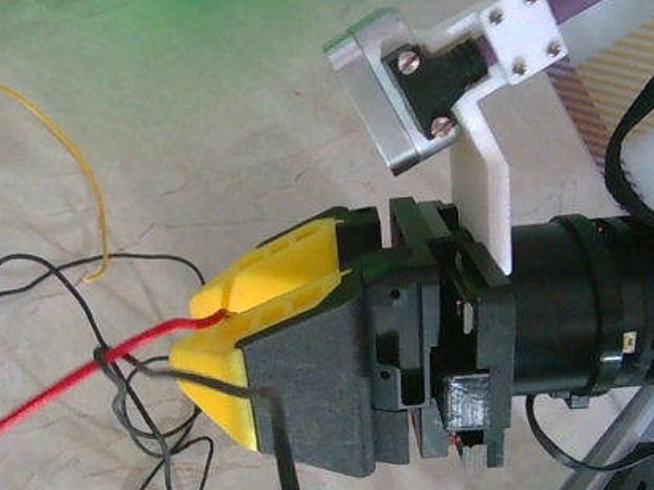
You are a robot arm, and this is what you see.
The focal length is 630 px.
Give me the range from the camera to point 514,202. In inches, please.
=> 18.4
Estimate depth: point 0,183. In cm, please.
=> 25.7
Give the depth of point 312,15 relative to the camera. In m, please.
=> 0.408
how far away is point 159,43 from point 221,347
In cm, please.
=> 21.3
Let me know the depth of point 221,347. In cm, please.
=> 17.3
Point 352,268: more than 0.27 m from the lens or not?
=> no
